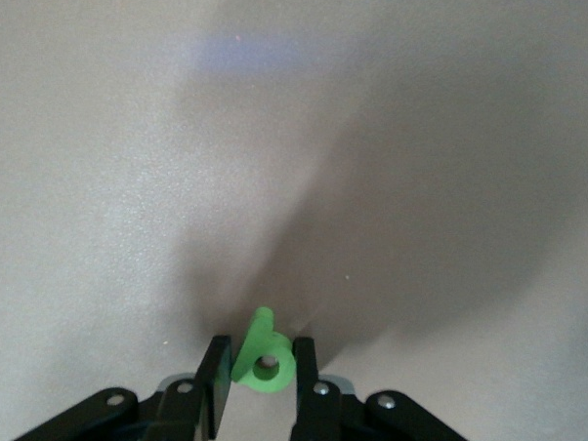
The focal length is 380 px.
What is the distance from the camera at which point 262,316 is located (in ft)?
0.491

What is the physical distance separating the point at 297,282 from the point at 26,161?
4.43 inches

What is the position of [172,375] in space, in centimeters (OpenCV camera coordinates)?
(-5.2, 6.6, 16.0)

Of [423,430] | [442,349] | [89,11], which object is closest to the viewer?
[423,430]

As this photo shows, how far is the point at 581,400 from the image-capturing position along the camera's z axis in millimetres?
166

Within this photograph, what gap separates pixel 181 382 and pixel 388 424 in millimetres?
64

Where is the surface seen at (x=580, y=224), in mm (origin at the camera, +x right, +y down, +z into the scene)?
(112, 2, 147)

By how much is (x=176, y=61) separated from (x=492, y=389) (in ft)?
0.608

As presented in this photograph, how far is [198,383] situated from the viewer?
121 mm

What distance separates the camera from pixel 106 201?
143 millimetres

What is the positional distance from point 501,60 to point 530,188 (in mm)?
49

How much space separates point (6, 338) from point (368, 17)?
0.626 feet

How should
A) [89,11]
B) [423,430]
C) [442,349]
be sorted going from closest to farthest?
[423,430]
[89,11]
[442,349]

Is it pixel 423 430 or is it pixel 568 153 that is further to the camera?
pixel 568 153

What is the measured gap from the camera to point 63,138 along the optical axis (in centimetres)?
13.8

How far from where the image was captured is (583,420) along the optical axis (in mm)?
168

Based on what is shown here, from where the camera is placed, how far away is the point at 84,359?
0.158 meters

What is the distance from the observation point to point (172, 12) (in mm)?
129

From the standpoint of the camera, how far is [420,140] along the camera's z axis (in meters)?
0.139

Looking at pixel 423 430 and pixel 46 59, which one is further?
pixel 46 59

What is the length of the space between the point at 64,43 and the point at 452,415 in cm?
21.5

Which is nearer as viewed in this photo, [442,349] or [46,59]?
[46,59]

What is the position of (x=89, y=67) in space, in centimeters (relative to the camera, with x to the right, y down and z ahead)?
(-7.2, -5.4, 13.2)
